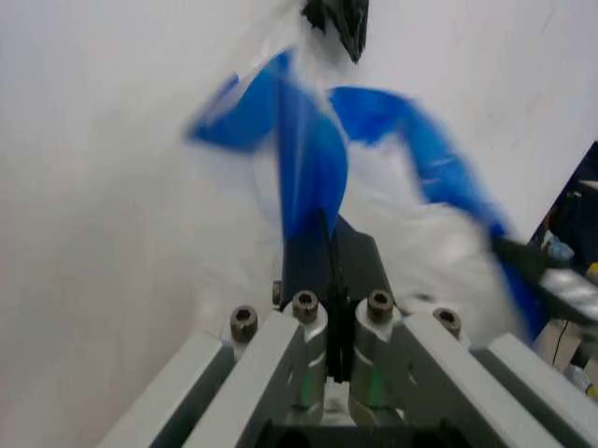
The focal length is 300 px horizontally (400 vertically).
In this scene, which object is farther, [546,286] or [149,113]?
[149,113]

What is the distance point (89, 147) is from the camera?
243mm

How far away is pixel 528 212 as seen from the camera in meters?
0.521

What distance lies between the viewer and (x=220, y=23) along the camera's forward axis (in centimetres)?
24.2

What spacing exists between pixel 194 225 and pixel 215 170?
49mm

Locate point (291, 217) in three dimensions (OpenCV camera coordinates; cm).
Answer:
(-0.3, -0.3, 13.0)

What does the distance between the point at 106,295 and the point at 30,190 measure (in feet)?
0.317

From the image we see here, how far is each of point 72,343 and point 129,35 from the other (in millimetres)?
239

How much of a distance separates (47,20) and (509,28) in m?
0.444

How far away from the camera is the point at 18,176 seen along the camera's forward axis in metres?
0.234

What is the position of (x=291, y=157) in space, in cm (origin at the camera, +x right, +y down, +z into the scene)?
(-0.3, -2.1, 12.5)

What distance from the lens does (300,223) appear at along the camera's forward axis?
130mm

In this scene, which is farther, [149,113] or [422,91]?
[422,91]

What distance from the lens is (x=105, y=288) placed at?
11.65 inches

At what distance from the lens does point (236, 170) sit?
29.7 cm

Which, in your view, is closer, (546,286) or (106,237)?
(546,286)

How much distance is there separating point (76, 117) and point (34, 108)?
25 mm

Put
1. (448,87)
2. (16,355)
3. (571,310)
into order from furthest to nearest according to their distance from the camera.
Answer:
(448,87)
(16,355)
(571,310)

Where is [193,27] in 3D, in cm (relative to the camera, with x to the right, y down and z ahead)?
(-8.2, -11.8, 23.7)

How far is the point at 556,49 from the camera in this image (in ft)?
1.275

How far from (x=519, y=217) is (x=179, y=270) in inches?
21.29

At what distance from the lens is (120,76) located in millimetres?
232

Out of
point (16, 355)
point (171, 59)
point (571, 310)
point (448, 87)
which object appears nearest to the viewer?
point (571, 310)
